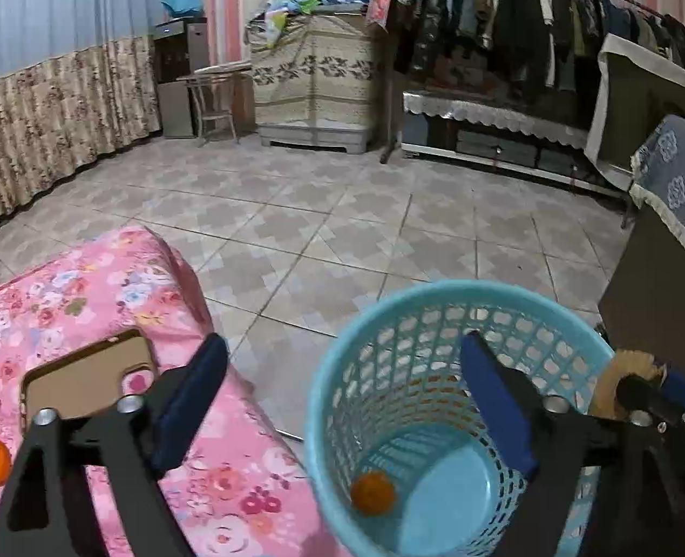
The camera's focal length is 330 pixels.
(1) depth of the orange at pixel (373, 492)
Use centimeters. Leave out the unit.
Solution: 28.5
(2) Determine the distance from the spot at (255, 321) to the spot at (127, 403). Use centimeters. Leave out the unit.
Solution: 86.1
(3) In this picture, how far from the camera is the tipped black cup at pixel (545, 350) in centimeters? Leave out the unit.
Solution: not in frame
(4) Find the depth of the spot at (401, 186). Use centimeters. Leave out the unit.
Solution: 157.2
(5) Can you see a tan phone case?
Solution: yes
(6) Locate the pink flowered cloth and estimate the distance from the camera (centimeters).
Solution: (88, 294), 27.8 centimetres
